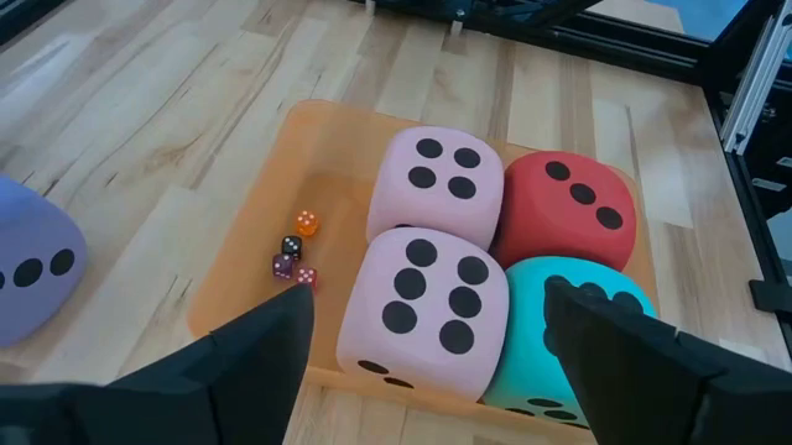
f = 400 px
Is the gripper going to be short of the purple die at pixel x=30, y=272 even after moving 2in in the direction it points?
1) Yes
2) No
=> 1)
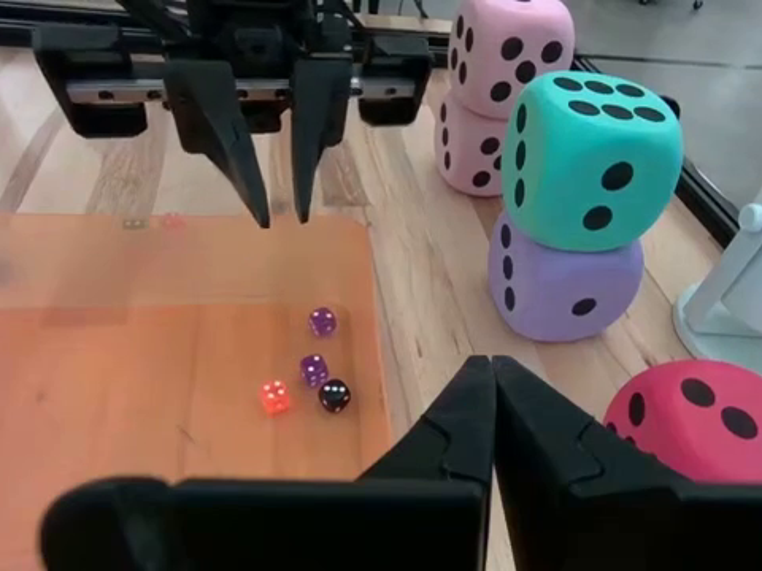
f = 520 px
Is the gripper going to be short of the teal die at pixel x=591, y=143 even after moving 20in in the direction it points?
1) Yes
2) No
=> 2)
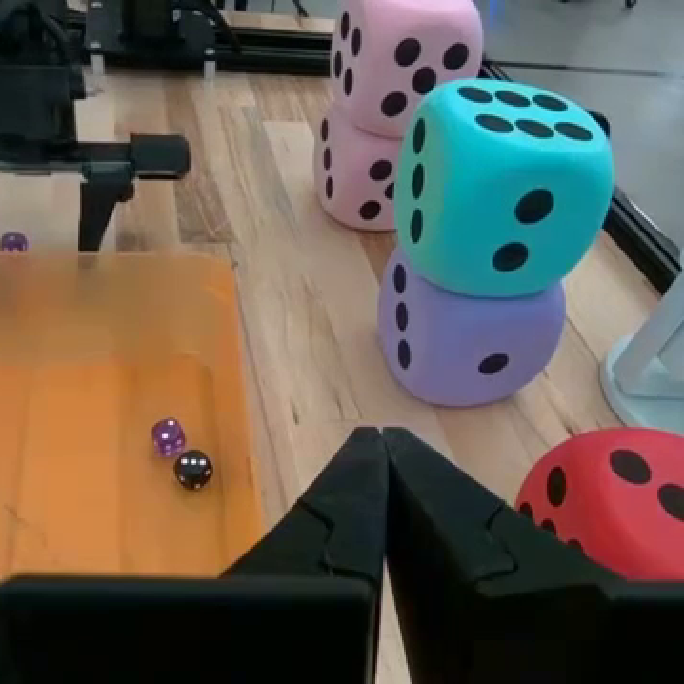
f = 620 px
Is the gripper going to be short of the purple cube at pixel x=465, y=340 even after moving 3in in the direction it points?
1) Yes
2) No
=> 1)
